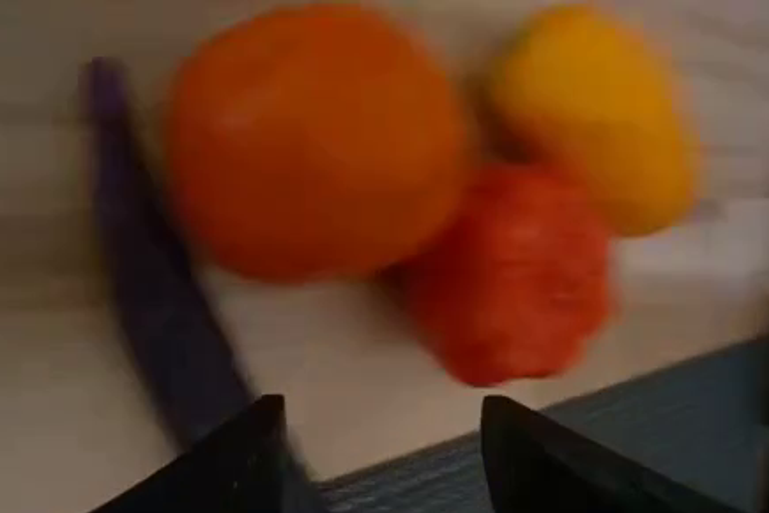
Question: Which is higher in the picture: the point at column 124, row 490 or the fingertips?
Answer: The fingertips.

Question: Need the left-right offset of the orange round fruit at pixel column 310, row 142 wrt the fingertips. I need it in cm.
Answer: 1.5 cm to the left.

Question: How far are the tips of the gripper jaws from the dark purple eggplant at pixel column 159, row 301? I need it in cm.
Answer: 7.1 cm.

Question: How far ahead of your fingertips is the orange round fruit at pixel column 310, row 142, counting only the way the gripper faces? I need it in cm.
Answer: 2.3 cm.

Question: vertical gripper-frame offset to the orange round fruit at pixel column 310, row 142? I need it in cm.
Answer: 5.0 cm up.

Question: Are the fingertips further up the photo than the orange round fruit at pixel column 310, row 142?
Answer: No.

